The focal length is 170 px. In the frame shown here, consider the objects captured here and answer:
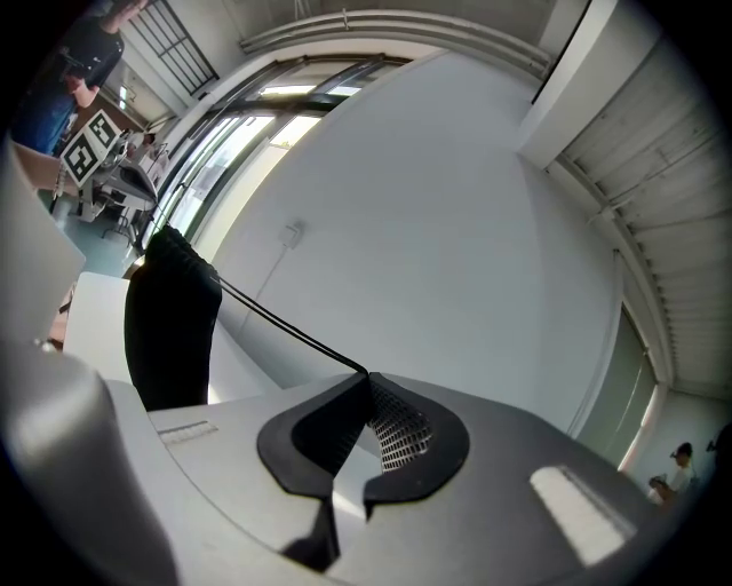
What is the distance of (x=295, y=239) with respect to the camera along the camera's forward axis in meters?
0.725

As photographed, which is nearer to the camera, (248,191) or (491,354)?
(491,354)

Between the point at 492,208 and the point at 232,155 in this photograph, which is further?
the point at 232,155

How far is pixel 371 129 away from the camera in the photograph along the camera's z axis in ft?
2.606

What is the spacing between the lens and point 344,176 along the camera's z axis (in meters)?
0.758

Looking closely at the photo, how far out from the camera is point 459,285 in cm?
64.5

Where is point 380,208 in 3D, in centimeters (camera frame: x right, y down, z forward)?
(5.7, -33.9, 71.7)

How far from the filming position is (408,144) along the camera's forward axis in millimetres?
758

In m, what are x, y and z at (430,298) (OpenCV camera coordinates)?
(0.247, 0.047, 0.648)

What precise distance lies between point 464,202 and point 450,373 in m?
0.752

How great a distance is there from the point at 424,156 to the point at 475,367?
1022 mm

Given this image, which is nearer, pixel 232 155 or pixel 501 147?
pixel 501 147

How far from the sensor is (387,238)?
27.40 inches

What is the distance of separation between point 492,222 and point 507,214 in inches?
4.59

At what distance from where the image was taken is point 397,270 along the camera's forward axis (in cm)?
67.4

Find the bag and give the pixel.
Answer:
(169,331)

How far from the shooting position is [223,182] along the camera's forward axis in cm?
123.8

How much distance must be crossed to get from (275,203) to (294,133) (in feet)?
4.279
